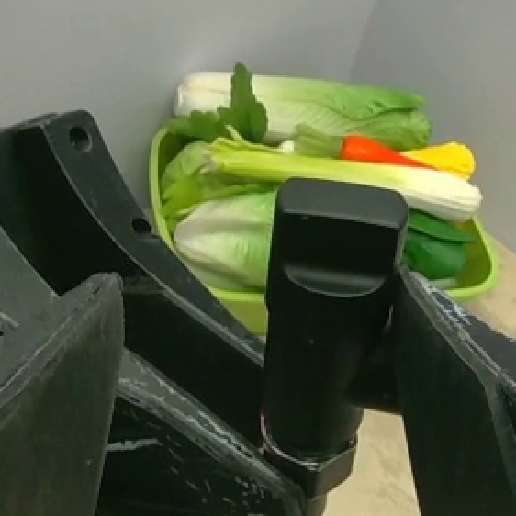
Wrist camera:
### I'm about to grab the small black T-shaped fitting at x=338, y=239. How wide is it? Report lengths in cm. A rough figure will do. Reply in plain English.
Edge to edge, the small black T-shaped fitting at x=338, y=239 spans 2 cm.

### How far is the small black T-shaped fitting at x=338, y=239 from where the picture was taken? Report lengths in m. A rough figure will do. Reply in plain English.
Measured from the camera, the small black T-shaped fitting at x=338, y=239 is 0.13 m away.

